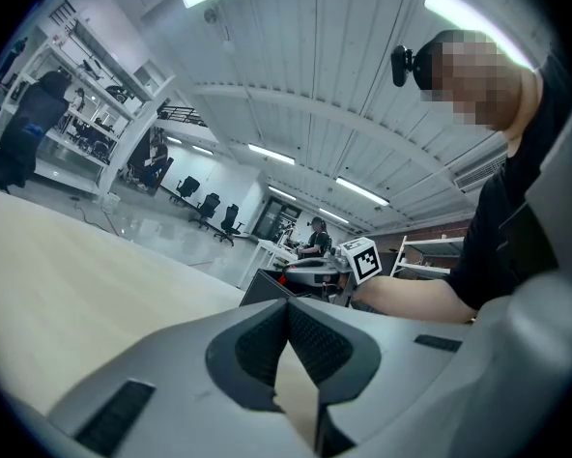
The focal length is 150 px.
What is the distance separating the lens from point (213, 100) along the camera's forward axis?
2.34 m

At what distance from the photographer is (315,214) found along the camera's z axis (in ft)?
15.06

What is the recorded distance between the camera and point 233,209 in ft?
13.43

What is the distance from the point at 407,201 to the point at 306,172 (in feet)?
8.29

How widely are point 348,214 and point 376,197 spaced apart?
198.6 cm

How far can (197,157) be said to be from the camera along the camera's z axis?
4073 millimetres

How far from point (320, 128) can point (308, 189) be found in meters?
2.47

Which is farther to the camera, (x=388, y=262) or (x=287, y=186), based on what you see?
(x=287, y=186)

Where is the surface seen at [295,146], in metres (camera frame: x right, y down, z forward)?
(0.212, -1.844, 2.983)

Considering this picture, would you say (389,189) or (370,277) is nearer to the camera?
(370,277)

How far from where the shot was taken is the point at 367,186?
301.3 cm

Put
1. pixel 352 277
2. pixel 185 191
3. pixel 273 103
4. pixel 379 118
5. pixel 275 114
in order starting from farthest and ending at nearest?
pixel 185 191
pixel 275 114
pixel 273 103
pixel 379 118
pixel 352 277

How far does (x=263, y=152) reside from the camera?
297.7cm

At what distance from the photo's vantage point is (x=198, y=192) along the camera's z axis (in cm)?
414.1

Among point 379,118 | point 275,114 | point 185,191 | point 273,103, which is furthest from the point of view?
point 185,191

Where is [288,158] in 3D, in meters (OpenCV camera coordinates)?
(0.055, -1.459, 2.851)

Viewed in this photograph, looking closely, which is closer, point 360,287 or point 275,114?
point 360,287

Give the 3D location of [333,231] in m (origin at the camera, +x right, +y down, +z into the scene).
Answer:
(1.553, 0.082, 4.625)

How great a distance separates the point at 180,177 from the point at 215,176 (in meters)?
1.35

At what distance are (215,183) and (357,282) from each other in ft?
15.65

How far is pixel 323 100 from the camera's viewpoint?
1.58 meters

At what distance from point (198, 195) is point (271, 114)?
3319 millimetres

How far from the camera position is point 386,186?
264.8cm
